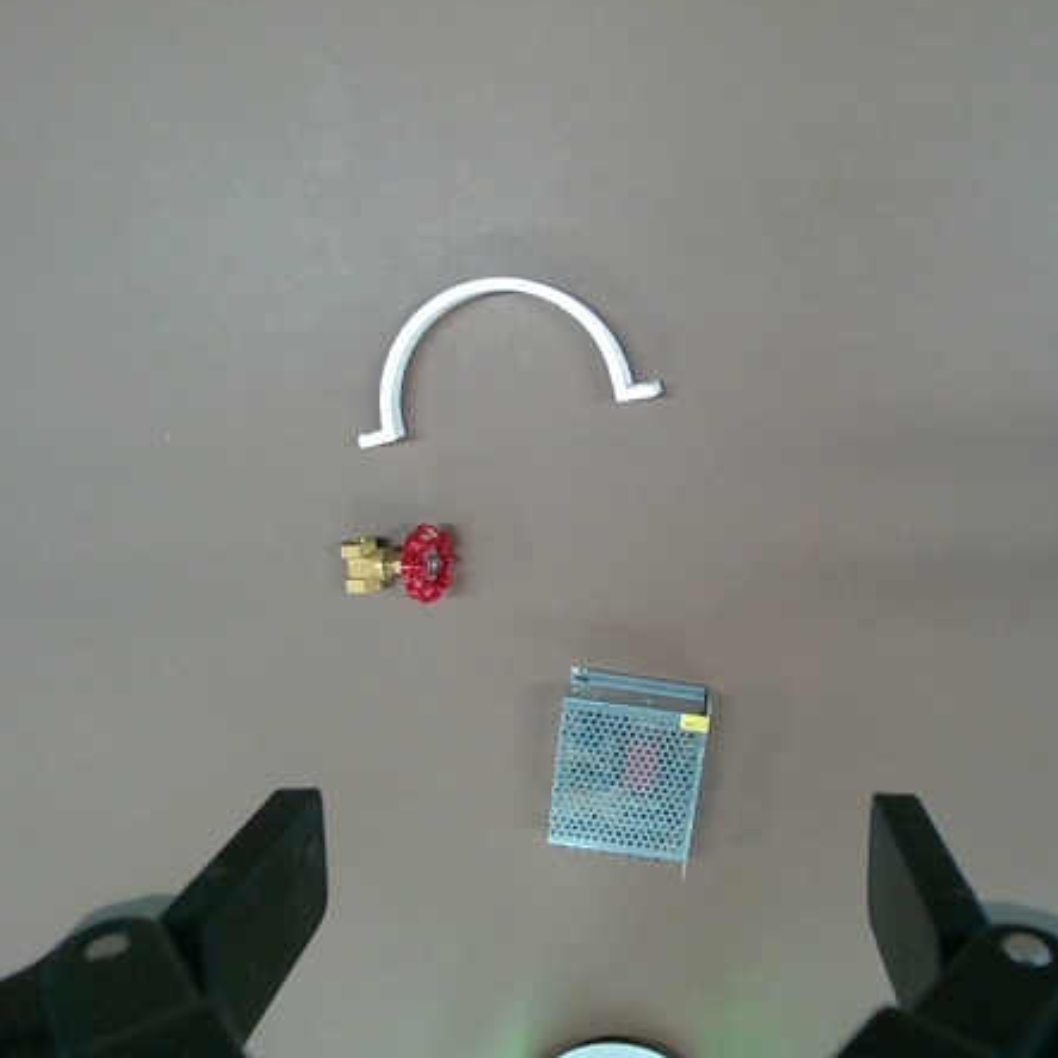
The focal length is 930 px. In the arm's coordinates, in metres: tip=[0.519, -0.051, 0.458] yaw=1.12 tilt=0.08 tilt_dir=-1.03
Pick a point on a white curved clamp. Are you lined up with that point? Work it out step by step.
White curved clamp: at (629, 390)
Where the gripper would land: (669, 482)
Error right in the image ≈ -0.024 m
Error up in the image ≈ 0.064 m
Image right, in the arm's axes = (cos(yaw), sin(yaw)) = (cos(1.12), sin(1.12)) = (0.436, 0.900)
Image up, in the arm's axes = (-sin(yaw), cos(yaw)) = (-0.900, 0.436)
Move = error right · image right + error up · image up = -0.024 · (0.436, 0.900) + 0.064 · (-0.900, 0.436) = (-0.068, 0.006) m
Goal = tip + move = (0.519, -0.051) + (-0.068, 0.006) = (0.451, -0.045) m
Distance to move = √((-0.068)² + 0.006²) = 0.068 m
Lined up (within 0.02 m)? 0.068 ≥ 0.02, so no
